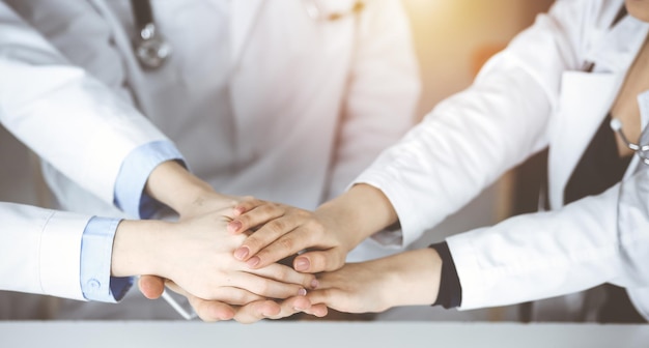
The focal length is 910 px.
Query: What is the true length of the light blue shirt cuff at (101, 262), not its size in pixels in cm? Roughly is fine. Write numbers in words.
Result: Nine centimetres.
